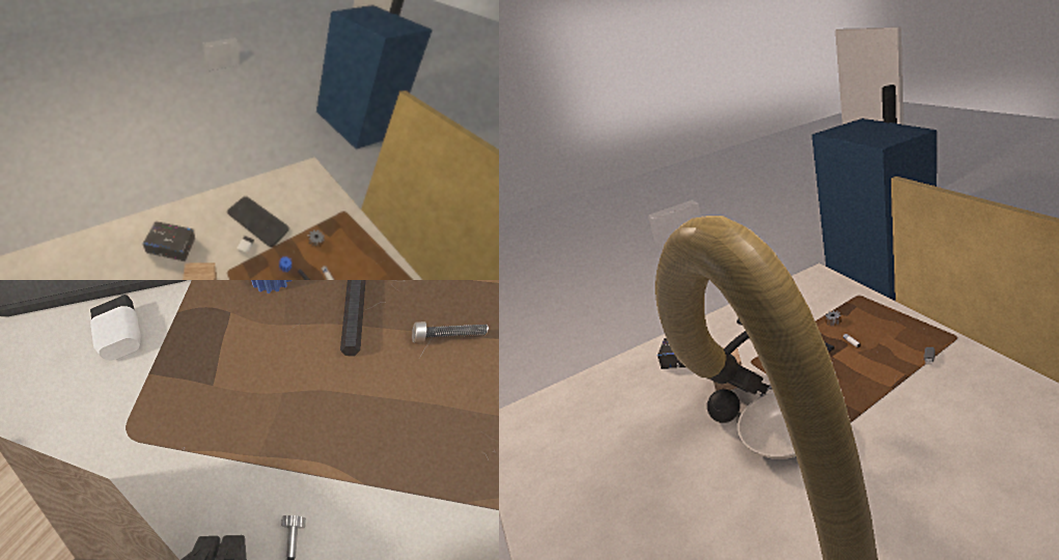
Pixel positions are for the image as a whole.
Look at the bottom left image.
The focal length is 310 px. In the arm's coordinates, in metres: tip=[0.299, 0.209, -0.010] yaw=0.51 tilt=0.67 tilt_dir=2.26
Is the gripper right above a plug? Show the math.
Plug: pixel (115, 328)
Where the gripper would land if lowered straight down: (229, 554)
Offset right in the image ~ -0.066 m
Offset up in the image ~ 0.118 m
Image right, in the arm's axes = (cos(yaw), sin(yaw)) = (cos(0.51), sin(0.51)) = (0.873, 0.488)
Image up, in the arm's axes = (-sin(yaw), cos(yaw)) = (-0.488, 0.873)
Move = offset right * image right + offset up * image up = -0.066 * (0.873, 0.488) + 0.118 * (-0.488, 0.873) = (-0.115, 0.071) m
Goal = tip + move = (0.299, 0.209) + (-0.115, 0.071) = (0.184, 0.280) m
Distance to move = sqrt((-0.115)**2 + 0.071**2) = 0.135 m
Lined up (within 0.02 m)? 0.135 >= 0.02, so no
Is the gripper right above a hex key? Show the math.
Hex key: pixel (354, 285)
Where the gripper would land if lowered straight down: (229, 554)
Offset right in the image ~ 0.063 m
Offset up in the image ~ 0.125 m
Image right, in the arm's axes = (cos(yaw), sin(yaw)) = (cos(0.51), sin(0.51)) = (0.873, 0.488)
Image up, in the arm's axes = (-sin(yaw), cos(yaw)) = (-0.488, 0.873)
Move = offset right * image right + offset up * image up = 0.063 * (0.873, 0.488) + 0.125 * (-0.488, 0.873) = (-0.006, 0.140) m
Goal = tip + move = (0.299, 0.209) + (-0.006, 0.140) = (0.293, 0.349) m
Distance to move = sqrt((-0.006)**2 + 0.140**2) = 0.140 m
Lined up (within 0.02 m)? 0.140 >= 0.02, so no
